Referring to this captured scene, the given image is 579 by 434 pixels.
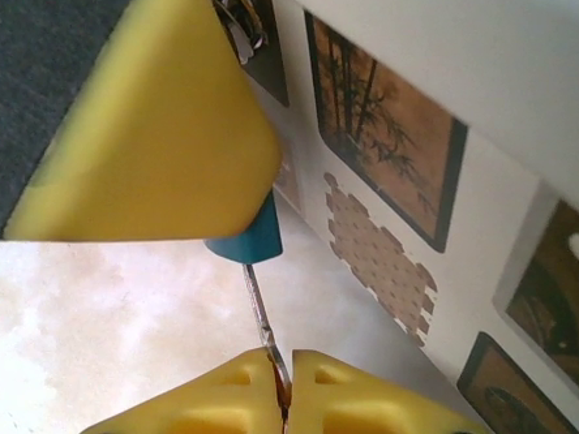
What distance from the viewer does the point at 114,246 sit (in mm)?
155

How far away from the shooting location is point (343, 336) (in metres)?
0.13

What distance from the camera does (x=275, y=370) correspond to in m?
0.08

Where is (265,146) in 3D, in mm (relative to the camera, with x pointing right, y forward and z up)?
(-4, 74, 10)

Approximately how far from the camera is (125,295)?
0.481ft

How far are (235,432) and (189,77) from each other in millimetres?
49

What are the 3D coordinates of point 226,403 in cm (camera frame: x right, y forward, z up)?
(-0.9, 7.3, -2.6)

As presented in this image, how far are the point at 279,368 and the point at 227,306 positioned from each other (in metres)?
0.06

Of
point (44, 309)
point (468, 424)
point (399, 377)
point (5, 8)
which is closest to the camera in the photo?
point (5, 8)

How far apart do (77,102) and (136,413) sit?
0.04 meters

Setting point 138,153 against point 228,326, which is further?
point 228,326

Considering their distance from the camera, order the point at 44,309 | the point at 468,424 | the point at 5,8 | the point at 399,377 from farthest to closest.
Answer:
the point at 44,309, the point at 399,377, the point at 468,424, the point at 5,8

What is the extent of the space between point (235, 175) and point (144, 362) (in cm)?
8.6

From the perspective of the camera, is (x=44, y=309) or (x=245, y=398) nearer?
(x=245, y=398)

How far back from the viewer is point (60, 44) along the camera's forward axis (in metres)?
0.05

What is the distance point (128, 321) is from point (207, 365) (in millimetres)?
27

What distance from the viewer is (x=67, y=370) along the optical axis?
139 mm

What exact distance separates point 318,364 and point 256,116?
1.66 inches

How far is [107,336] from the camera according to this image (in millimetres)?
142

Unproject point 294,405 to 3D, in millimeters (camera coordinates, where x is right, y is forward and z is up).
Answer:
(1, 72, -26)

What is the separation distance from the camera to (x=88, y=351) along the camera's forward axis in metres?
0.14

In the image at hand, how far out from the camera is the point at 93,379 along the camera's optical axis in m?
0.14
